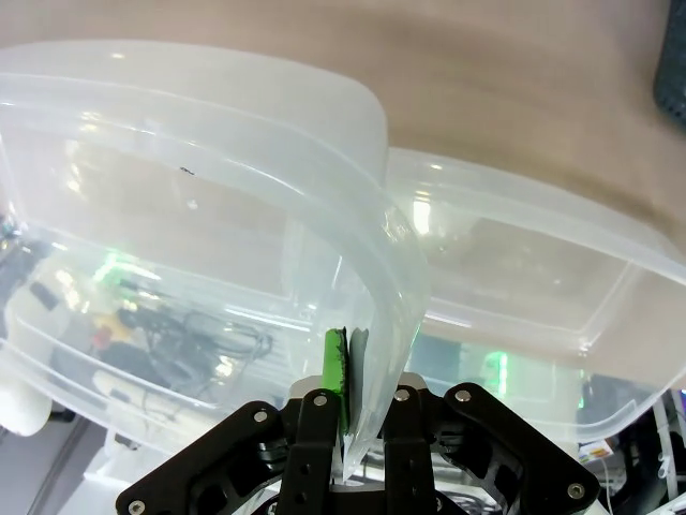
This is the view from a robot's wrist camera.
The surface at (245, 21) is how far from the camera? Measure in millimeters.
238mm
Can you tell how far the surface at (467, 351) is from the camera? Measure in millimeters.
392mm
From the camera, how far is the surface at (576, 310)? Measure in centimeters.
33.0cm
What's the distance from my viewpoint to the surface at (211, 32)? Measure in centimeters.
24.7cm
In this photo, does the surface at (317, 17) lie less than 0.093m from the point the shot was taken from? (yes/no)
no
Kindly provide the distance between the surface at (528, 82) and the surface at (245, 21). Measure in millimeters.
203mm
